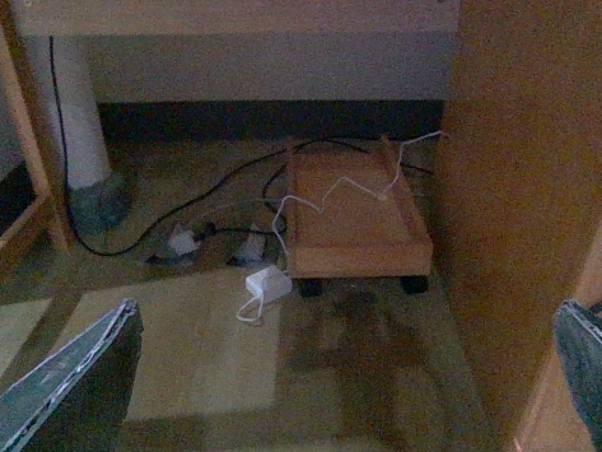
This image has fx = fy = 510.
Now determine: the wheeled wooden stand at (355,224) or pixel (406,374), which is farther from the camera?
the wheeled wooden stand at (355,224)
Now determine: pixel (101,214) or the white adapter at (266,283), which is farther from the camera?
pixel (101,214)
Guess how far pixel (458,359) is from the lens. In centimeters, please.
80.0 cm
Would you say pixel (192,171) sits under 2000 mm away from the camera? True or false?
true
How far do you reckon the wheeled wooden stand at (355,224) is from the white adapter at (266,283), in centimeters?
21.7 cm
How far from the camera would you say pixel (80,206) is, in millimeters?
1050 mm
